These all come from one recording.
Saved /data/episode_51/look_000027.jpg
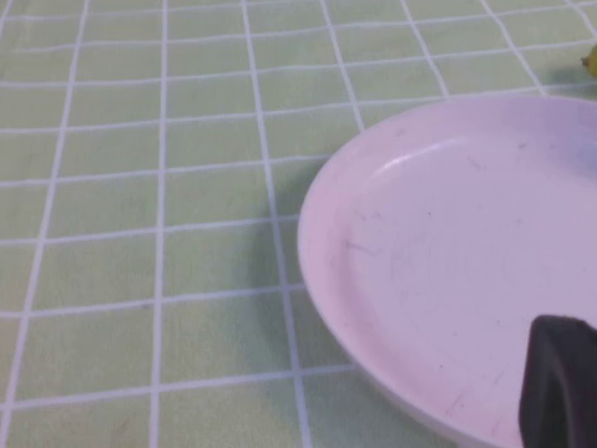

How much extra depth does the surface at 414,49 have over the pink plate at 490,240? 117 millimeters
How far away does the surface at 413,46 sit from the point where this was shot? 420 millimeters
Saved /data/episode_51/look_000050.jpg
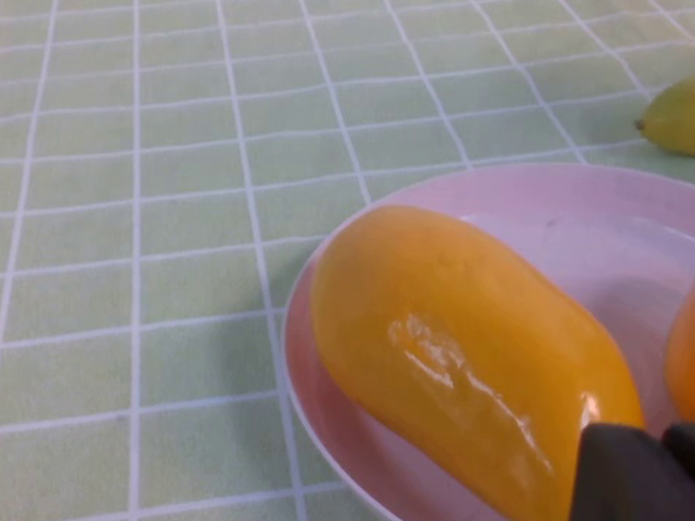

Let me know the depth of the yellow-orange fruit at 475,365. 227 millimeters
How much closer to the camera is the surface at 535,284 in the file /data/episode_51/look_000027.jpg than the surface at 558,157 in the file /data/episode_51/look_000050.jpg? 105 millimeters
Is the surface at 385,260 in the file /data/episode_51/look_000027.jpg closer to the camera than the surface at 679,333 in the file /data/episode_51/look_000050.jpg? No
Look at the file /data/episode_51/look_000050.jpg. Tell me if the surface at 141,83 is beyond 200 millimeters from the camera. Yes
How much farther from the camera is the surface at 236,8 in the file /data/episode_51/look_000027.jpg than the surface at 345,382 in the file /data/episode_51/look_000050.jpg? 207 millimeters
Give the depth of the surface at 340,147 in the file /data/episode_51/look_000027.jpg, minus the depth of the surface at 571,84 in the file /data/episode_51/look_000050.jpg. -85 millimeters
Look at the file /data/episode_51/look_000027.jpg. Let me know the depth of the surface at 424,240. 303 millimeters
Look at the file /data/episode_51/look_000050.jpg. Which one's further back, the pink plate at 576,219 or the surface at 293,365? The pink plate at 576,219
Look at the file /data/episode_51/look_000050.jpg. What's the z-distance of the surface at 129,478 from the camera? 262 millimeters
